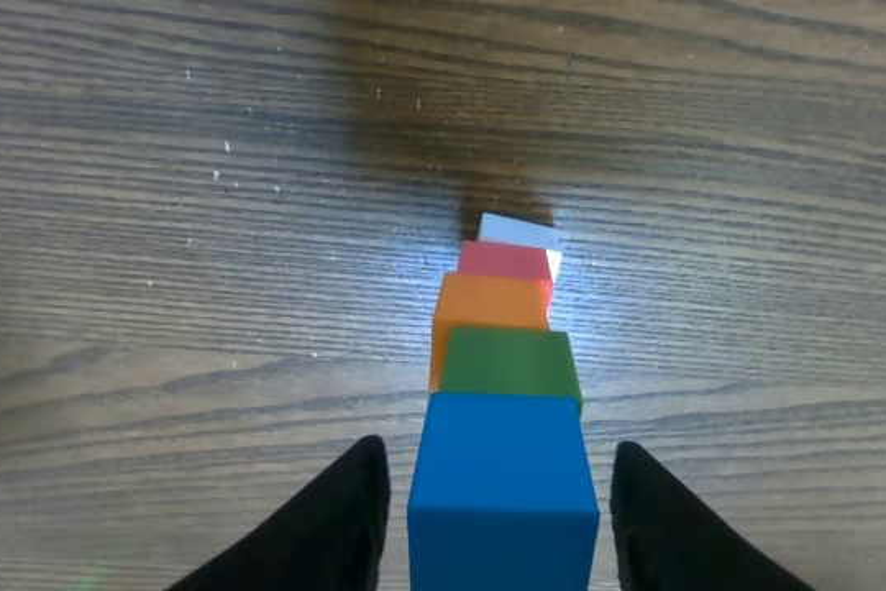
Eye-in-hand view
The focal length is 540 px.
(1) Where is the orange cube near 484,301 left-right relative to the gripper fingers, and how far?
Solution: 4mm to the left
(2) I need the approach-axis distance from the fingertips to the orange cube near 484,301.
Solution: ~35mm
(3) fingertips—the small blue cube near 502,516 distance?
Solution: ~28mm
